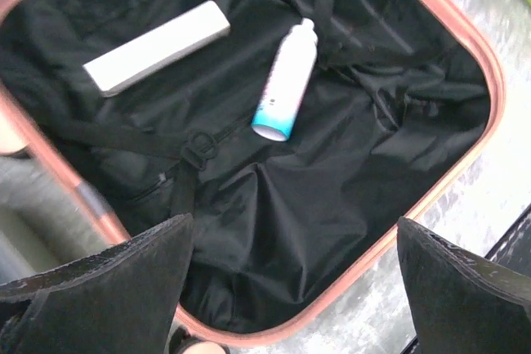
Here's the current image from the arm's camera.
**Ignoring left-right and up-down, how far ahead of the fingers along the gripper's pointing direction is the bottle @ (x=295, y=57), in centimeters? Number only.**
29.9

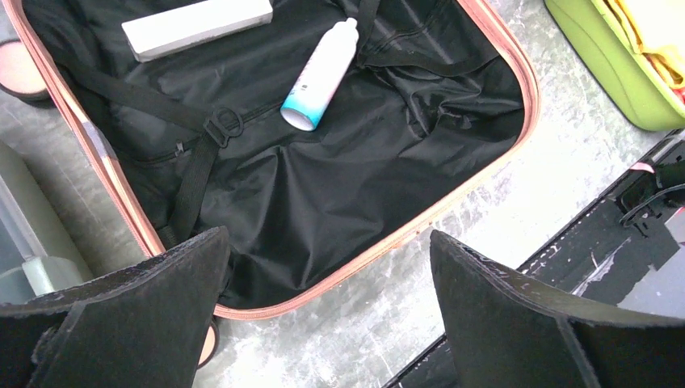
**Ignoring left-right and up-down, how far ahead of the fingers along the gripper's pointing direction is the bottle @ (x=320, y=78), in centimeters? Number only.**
27.2

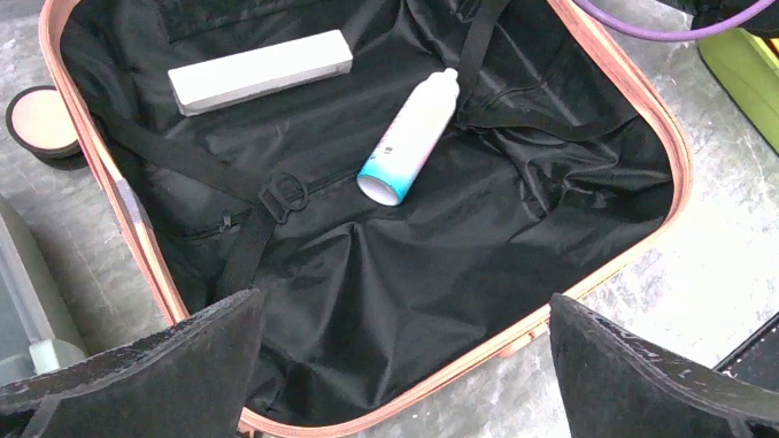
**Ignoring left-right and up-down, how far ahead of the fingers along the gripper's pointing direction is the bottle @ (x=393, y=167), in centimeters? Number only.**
24.1

